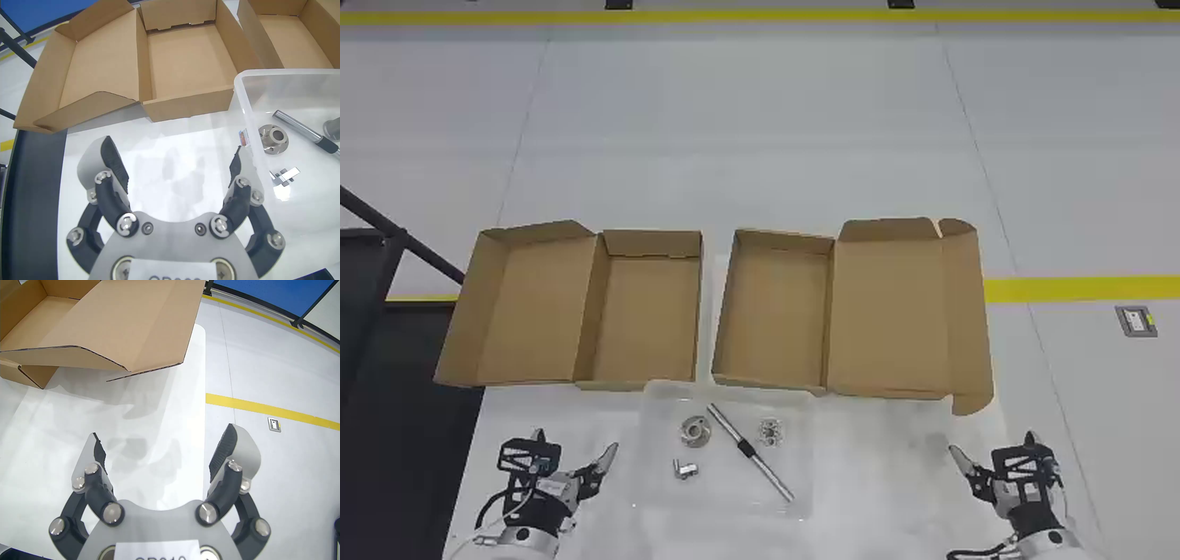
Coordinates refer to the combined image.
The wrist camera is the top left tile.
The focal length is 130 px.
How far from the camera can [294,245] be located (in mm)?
167

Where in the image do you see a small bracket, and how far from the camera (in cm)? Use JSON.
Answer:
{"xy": [286, 176], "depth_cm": 19.2}

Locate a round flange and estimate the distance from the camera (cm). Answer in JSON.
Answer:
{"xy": [274, 137], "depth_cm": 21.1}

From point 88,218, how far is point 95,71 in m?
0.29

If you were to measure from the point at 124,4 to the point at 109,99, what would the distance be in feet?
0.96

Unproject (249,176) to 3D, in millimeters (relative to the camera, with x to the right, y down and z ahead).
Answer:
(57, 25, 87)

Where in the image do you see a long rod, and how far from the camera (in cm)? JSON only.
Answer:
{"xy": [305, 131], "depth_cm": 21.7}

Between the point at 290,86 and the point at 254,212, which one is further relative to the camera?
the point at 290,86

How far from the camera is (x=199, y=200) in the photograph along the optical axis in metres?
0.20

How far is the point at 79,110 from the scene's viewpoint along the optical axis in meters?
0.19

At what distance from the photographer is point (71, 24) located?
0.30 meters

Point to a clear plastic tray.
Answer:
(245, 106)

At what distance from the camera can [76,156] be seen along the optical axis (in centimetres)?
25.9

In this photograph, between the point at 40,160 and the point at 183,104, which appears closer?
the point at 183,104

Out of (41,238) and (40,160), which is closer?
(41,238)

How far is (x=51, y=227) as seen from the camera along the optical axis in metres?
0.22

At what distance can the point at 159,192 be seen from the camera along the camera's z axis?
0.709 ft

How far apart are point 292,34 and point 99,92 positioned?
0.51m

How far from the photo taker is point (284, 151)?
216mm

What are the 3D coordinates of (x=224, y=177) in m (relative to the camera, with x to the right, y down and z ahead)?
(0.095, 0.060, 0.211)

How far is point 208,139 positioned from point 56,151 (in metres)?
0.32
